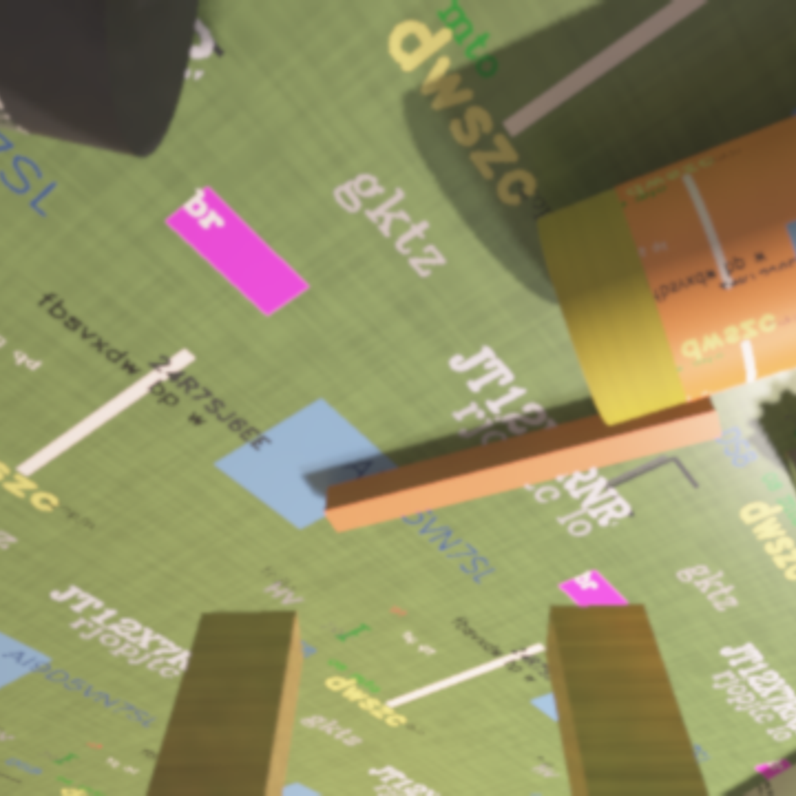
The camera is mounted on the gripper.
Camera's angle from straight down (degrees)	41°
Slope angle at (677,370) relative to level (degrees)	5°
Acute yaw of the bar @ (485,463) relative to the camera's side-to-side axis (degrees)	22°
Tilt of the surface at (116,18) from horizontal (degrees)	89°
